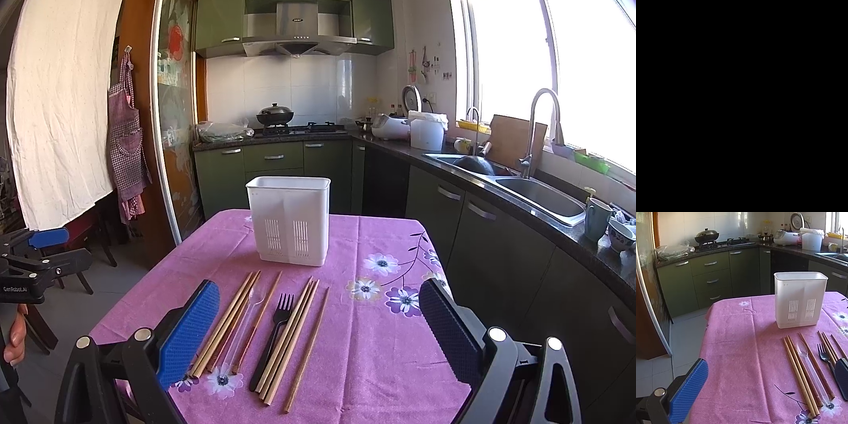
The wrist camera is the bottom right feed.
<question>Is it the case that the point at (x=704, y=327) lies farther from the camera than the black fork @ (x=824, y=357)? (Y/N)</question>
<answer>Y</answer>
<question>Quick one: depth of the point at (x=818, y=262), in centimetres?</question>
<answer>about 98.1 cm</answer>
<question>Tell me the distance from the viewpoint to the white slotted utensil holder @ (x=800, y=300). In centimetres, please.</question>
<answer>about 38.9 cm</answer>
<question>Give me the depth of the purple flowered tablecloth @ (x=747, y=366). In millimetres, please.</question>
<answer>about 344 mm</answer>
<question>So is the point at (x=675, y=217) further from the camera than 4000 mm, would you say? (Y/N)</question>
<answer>N</answer>
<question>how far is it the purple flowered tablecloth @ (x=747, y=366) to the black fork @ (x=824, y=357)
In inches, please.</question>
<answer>about 7.4 in</answer>
